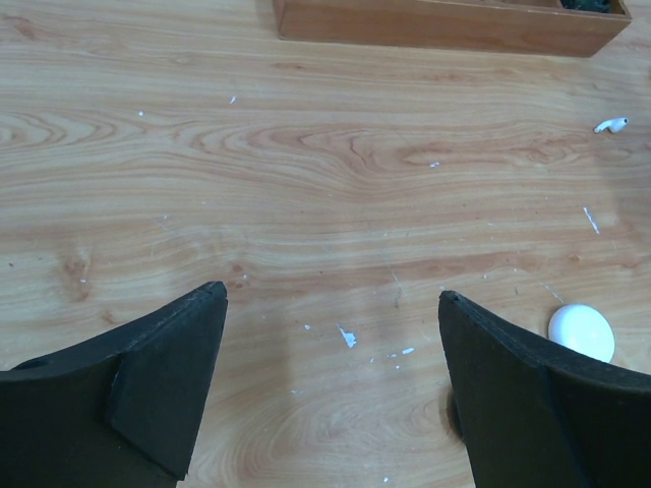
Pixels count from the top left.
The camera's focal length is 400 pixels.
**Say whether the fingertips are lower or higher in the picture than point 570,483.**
higher

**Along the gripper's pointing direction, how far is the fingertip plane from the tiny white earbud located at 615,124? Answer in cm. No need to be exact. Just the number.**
27

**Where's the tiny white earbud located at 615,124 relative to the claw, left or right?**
right

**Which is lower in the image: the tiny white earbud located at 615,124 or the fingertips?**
the fingertips

